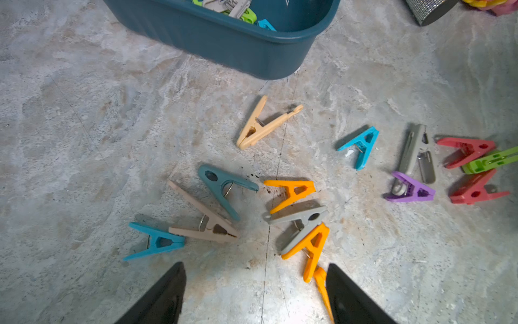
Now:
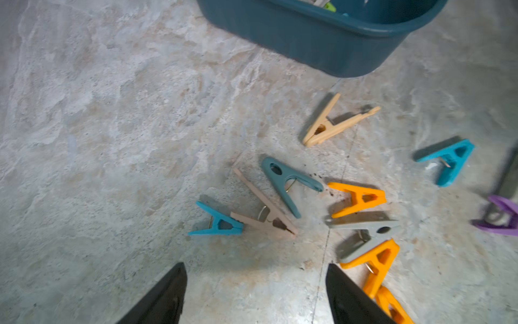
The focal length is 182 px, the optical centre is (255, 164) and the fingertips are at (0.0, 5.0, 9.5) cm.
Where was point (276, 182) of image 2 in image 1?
[213, 189]
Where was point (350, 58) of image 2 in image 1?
[270, 63]
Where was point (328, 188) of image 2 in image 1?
[265, 186]
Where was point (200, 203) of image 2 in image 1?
[134, 224]
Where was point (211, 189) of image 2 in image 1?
[147, 206]
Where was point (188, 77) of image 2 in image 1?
[109, 89]
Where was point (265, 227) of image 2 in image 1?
[206, 235]
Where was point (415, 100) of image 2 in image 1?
[332, 96]
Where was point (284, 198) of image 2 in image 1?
[222, 203]
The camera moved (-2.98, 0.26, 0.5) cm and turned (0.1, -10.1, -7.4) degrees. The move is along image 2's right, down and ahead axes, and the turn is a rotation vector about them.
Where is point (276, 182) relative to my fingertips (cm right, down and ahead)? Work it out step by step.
Match in image 1: (213, 189)
Lens distortion: small
Corrected for the turn = (213, 189) rotated by (-0.1, 10.1, 7.4) degrees = (243, 185)
Shift in x = 243 − 276 = -33 px
Pixels from centre = 243 − 255 = -12 px
Depth = (focal length × move right − pixels from centre × move ahead) ÷ shift = (182 × (-2.98) − (-12) × 0.5) ÷ (-33) = (-542.36 − (-6)) ÷ (-33) = -536.36 ÷ (-33) = 16.3 cm
Right of the camera = (x − centre x) × depth ÷ focal length = (276 − 255) × 16.3 ÷ 182 = 1.9 cm
Down from the camera = (y − centre y) × depth ÷ focal length = (182 − 164) × 16.3 ÷ 182 = 1.6 cm
From the fingertips = (right, down, depth) − fingertips = (1.9, 1.6, 16.3) − (0.0, 5.0, 9.5) = (1.9, -3.4, 6.8) cm
Between the fingers? no
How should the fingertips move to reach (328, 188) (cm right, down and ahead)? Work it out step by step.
Match in image 1: (265, 186)
Lens distortion: small
Corrected for the turn = (265, 186) rotated by (-0.1, 10.1, 7.4) degrees = (295, 190)
Shift in x = 295 − 328 = -33 px
Pixels from centre = 295 − 255 = 40 px
Depth = (focal length × move right − pixels from centre × move ahead) ÷ shift = (182 × (-2.98) − 40 × 0.5) ÷ (-33) = (-542.36 − 20) ÷ (-33) = -562.36 ÷ (-33) = 17.0 cm
Right of the camera = (x − centre x) × depth ÷ focal length = (328 − 255) × 17.0 ÷ 182 = 6.8 cm
Down from the camera = (y − centre y) × depth ÷ focal length = (188 − 164) × 17.0 ÷ 182 = 2.2 cm
From the fingertips = (right, down, depth) − fingertips = (6.8, 2.2, 17.0) − (0.0, 5.0, 9.5) = (6.8, -2.8, 7.5) cm
Between the fingers? no
